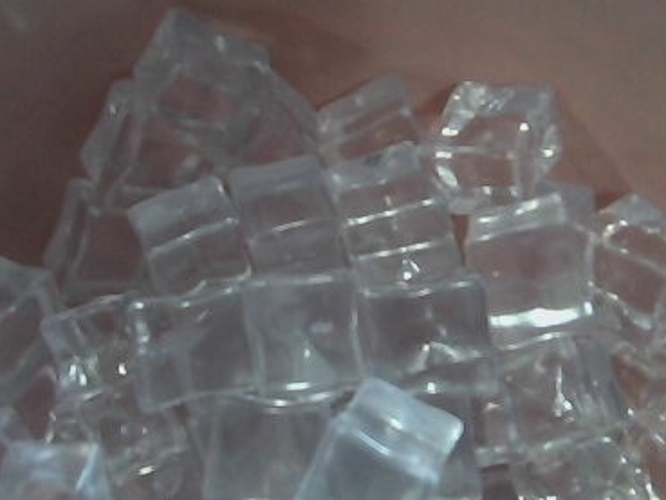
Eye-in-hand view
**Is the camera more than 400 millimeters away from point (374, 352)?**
no

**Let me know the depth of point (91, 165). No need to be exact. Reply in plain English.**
The camera depth at point (91, 165) is 189 millimeters.

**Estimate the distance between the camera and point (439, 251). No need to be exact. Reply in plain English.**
The range from the camera to point (439, 251) is 174 millimeters.

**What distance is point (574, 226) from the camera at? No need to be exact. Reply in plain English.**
The depth of point (574, 226) is 174 millimeters.

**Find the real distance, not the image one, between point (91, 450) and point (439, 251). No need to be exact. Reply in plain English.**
The 3D distance between point (91, 450) and point (439, 251) comes to 83 millimeters.

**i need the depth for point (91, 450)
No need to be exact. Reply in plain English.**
The camera sees point (91, 450) at a depth of 170 millimeters.

